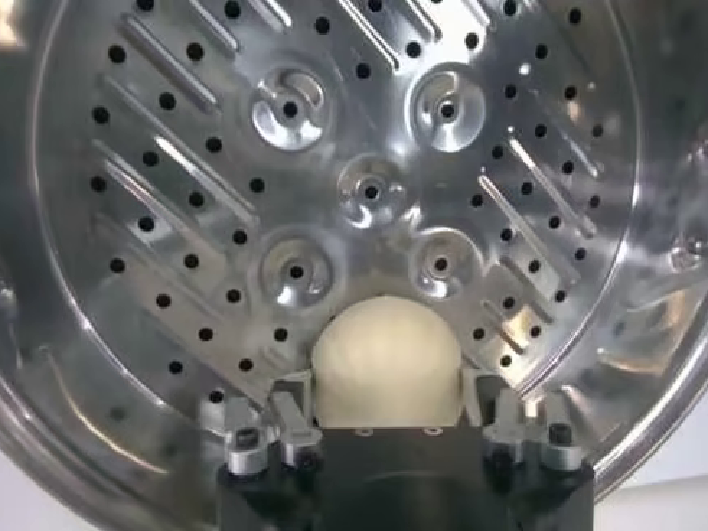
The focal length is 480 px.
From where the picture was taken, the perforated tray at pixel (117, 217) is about 0.210 meters away.
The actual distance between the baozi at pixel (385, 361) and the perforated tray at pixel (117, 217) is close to 0.137 meters.
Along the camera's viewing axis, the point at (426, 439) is 0.159 meters out.
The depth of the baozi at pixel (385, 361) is 0.230 meters.
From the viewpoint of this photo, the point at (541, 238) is 0.243 meters away.
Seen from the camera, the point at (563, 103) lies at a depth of 0.229 meters.
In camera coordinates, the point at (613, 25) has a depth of 0.216 meters.
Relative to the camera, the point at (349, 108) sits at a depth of 0.216 meters.
